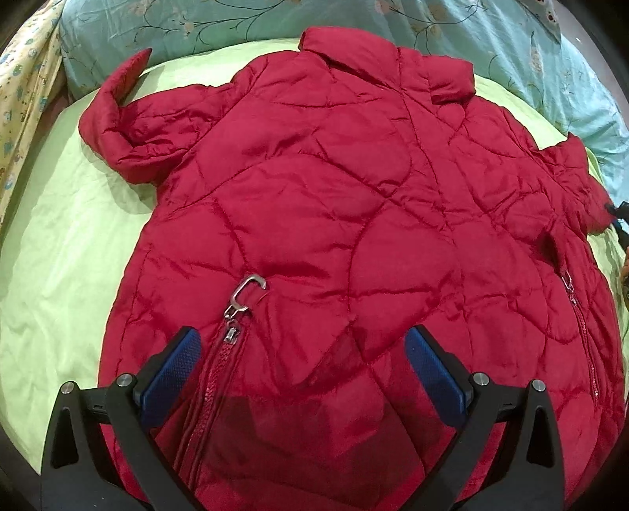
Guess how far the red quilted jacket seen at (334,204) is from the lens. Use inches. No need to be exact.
~6 inches
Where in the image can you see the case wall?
not in this picture
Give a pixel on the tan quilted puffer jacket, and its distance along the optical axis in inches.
tan quilted puffer jacket not visible
